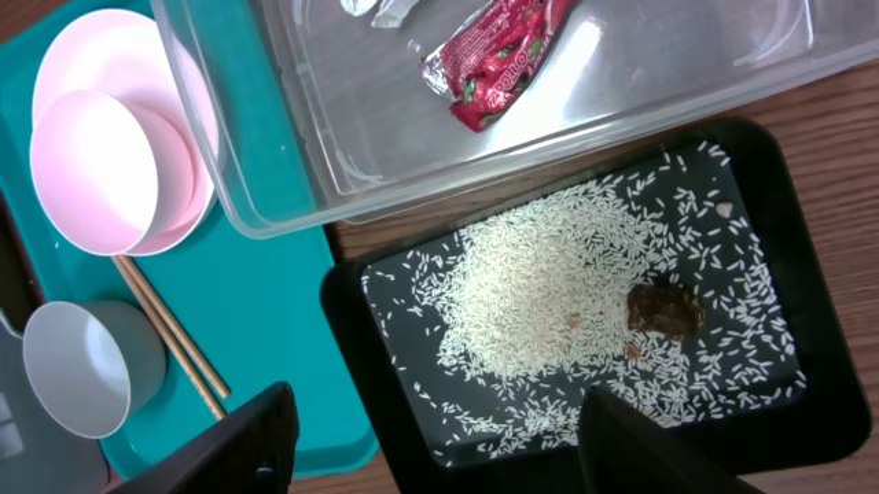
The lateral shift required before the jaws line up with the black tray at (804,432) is 21 cm to the right.
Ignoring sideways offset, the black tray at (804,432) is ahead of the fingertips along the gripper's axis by 11 cm.
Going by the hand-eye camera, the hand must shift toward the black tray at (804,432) down.
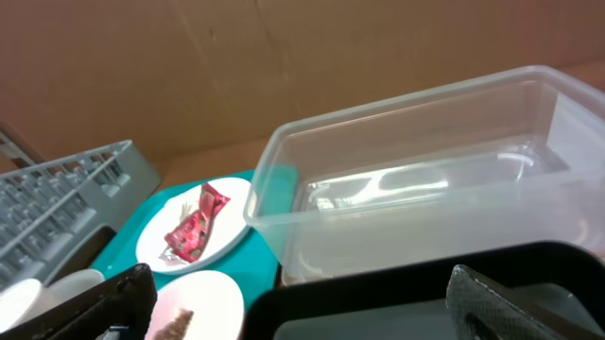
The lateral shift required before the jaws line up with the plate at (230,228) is 10 cm to the left.
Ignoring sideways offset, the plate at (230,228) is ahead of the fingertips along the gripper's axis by 28 cm.
